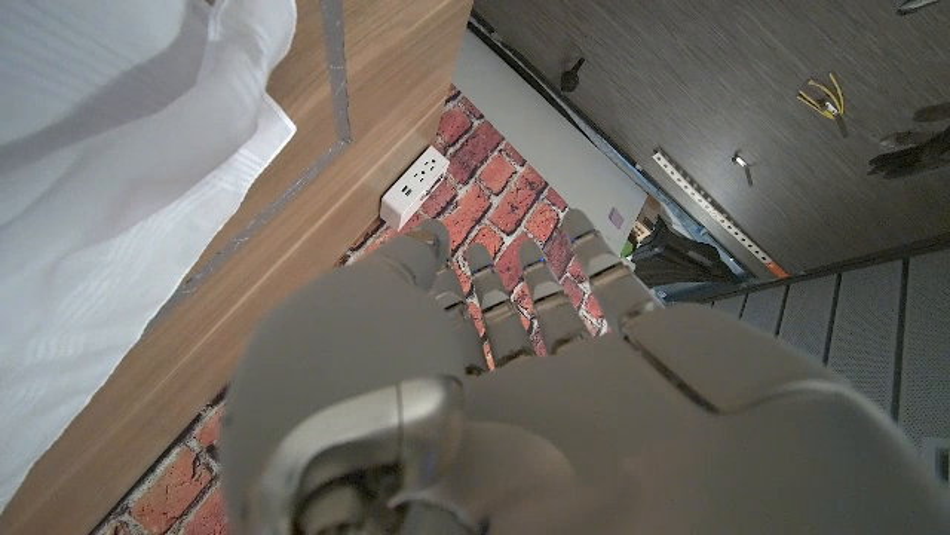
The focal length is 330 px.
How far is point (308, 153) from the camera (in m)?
0.31
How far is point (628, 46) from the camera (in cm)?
137.7
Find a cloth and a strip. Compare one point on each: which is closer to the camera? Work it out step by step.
Cloth: at (104, 179), depth ≈ 16.5 cm
Strip: at (417, 179), depth ≈ 59.0 cm
Depths: 16.5 < 59.0
Closer to the camera: cloth
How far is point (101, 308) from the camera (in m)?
0.21
